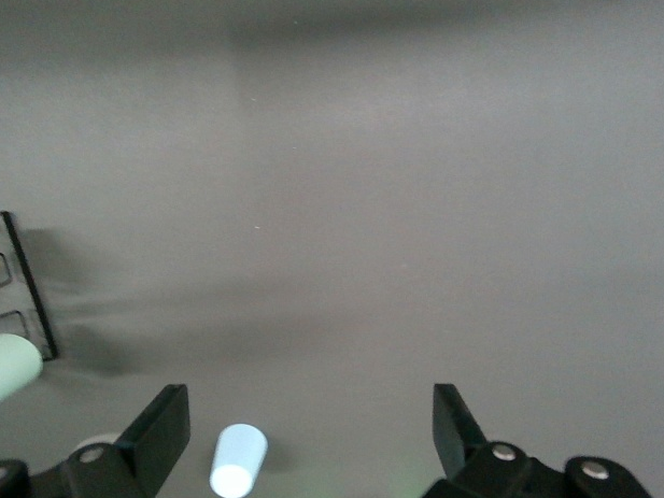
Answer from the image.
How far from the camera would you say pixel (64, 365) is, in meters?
0.630

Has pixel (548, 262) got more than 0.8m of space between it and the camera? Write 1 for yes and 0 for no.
0

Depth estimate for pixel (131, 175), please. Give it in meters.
0.568

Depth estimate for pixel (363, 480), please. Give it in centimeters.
68.6

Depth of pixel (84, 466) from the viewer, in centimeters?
9.9

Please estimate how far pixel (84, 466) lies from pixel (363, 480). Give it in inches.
26.9

